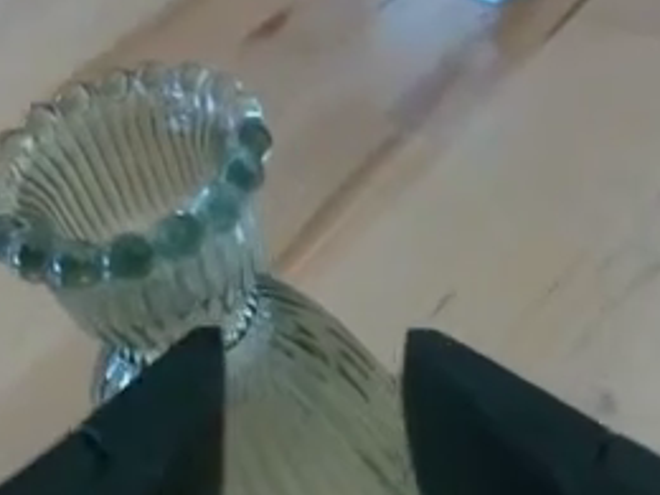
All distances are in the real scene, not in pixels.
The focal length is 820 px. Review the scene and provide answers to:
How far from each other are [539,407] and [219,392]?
1.30 inches

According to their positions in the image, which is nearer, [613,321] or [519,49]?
[613,321]

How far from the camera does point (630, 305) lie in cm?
18.1

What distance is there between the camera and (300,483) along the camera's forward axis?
129 millimetres

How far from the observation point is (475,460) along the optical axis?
8.4 cm

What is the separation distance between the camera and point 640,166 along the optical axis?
20.6cm

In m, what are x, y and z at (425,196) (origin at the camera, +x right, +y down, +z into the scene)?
(0.023, -0.013, 0.209)

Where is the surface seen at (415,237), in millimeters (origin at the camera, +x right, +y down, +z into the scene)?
(20, -3, 201)

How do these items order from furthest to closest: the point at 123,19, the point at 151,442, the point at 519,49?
the point at 123,19 → the point at 519,49 → the point at 151,442

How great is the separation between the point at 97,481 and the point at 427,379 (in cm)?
4.3

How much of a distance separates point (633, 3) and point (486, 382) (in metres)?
0.195

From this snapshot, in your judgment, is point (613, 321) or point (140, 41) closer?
point (613, 321)

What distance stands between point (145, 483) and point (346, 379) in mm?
74

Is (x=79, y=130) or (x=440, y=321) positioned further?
(x=440, y=321)

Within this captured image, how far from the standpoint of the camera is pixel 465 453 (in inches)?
3.38

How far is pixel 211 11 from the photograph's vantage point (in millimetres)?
279

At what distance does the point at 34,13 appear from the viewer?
0.295m

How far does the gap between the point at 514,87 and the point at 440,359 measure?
0.495 feet

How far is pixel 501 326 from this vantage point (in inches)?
7.15

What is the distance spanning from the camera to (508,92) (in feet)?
0.755

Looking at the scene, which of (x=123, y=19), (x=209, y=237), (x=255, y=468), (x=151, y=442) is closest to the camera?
(x=151, y=442)

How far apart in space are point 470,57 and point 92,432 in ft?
0.635

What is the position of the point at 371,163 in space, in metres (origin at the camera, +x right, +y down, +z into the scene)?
(0.010, -0.022, 0.219)
